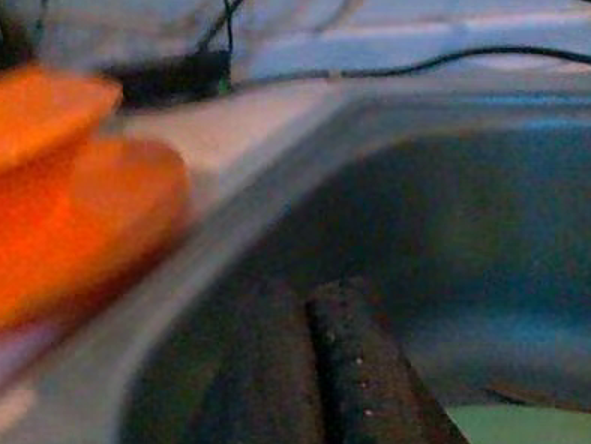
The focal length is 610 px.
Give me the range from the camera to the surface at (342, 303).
around 3.4 inches
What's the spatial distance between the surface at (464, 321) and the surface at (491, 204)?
around 3.3 inches
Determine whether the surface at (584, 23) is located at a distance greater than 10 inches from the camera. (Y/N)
Y
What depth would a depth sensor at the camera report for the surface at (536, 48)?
around 17.3 inches
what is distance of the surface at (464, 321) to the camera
around 16.4 inches
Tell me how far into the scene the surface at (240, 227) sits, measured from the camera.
around 12.0 inches
